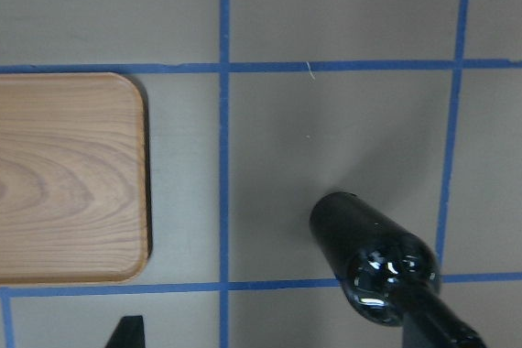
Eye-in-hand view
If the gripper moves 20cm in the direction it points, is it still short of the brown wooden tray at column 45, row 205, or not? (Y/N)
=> Y
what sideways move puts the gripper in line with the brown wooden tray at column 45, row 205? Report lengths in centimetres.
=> Close to 22.0cm left.
